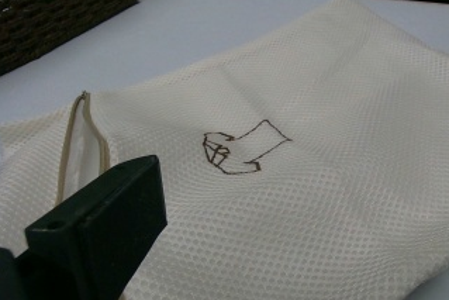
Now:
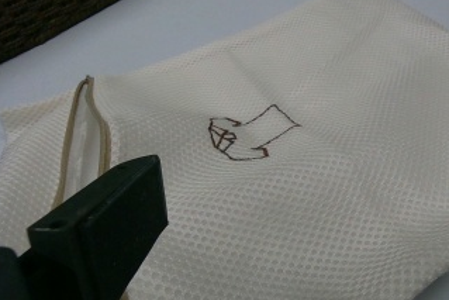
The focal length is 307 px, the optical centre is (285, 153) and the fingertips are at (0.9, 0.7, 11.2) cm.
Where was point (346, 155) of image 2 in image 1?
[334, 169]
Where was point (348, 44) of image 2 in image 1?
[336, 61]
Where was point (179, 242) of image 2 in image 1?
[175, 254]
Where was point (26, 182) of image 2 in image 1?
[24, 197]
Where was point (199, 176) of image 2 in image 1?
[194, 190]
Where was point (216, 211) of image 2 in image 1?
[210, 224]
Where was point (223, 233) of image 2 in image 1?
[217, 244]
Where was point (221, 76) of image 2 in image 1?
[215, 92]
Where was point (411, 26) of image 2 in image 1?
[396, 44]
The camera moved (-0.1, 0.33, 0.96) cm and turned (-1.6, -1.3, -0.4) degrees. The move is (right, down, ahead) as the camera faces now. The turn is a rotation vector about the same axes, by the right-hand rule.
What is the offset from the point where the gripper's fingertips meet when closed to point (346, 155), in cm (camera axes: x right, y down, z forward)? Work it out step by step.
Match in image 1: (334, 169)
Lens distortion: small
Without the rotation = (334, 169) rotated by (1.6, 1.3, 0.4) degrees = (341, 161)
Parallax in y = 161 − 155 = 6 px, too small to triangulate
Estimated depth ≈ 18.3 cm
Right of the camera = (x − centre x) × depth ÷ focal length = (346 − 285) × 18.3 ÷ 307 = 3.6 cm
Down from the camera = (y − centre y) × depth ÷ focal length = (155 − 153) × 18.3 ÷ 307 = 0.1 cm
Offset = (right, down, depth) − fingertips = (3.6, 0.1, 18.3) − (0.9, 0.7, 11.2) = (2.7, -0.6, 7.1) cm
Is that point where the fingertips would close? no
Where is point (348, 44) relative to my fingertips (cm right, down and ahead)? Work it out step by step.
Match in image 1: (336, 61)
Lens distortion: small
Without the rotation = (336, 61) rotated by (1.6, 1.3, 0.4) degrees = (344, 52)
Parallax in y = 52 − 44 = 8 px, too small to triangulate
Estimated depth ≈ 27.7 cm
Right of the camera = (x − centre x) × depth ÷ focal length = (348 − 285) × 27.7 ÷ 307 = 5.7 cm
Down from the camera = (y − centre y) × depth ÷ focal length = (44 − 153) × 27.7 ÷ 307 = -9.8 cm
Offset = (right, down, depth) − fingertips = (5.7, -9.8, 27.7) − (0.9, 0.7, 11.2) = (4.8, -10.5, 16.5) cm
Is that point where the fingertips would close? no
